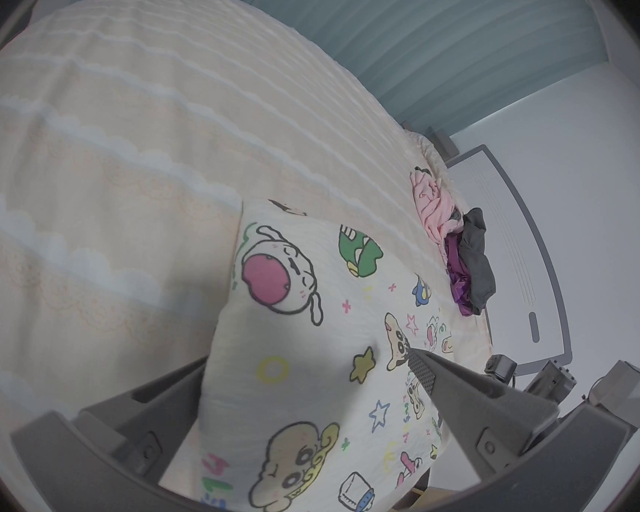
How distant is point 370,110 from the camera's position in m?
0.57

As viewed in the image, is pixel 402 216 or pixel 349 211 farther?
pixel 402 216

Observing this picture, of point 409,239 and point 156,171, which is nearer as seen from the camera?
point 156,171

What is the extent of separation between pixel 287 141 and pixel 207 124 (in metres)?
0.09

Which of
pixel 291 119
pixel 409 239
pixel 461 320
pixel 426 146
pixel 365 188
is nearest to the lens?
pixel 291 119

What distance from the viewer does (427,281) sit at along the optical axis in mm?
327

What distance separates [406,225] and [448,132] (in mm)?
1716

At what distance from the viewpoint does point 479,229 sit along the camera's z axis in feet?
1.47

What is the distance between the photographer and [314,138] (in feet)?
0.77

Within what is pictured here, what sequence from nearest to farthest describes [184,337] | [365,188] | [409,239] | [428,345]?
[184,337] → [428,345] → [365,188] → [409,239]

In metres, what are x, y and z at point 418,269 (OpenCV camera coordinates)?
(0.170, 0.023, 0.311)

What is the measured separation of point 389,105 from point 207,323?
1.62 meters

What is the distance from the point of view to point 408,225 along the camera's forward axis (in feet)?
1.15

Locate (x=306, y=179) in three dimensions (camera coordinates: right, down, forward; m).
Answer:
(-0.014, -0.078, 0.189)

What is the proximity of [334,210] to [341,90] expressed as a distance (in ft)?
1.63

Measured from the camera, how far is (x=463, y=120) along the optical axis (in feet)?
3.87

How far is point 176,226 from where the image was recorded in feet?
0.31

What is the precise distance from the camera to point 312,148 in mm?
220

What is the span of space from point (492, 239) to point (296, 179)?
4.207 feet

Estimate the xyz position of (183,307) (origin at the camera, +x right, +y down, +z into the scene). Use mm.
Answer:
(-72, 27, 85)

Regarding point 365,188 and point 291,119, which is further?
point 365,188

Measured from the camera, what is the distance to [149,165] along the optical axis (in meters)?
0.09
